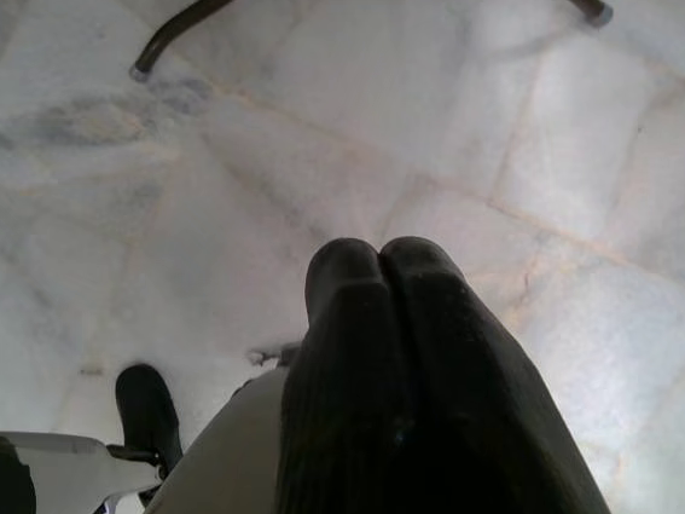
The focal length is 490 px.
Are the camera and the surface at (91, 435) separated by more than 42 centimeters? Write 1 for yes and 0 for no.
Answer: 1
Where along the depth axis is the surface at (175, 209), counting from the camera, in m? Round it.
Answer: 0.66 meters.
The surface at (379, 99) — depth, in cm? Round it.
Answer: 65 centimeters.
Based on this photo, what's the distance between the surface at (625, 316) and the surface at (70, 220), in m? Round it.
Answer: 0.75 meters.
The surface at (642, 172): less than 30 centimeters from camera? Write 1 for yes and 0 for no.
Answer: 0
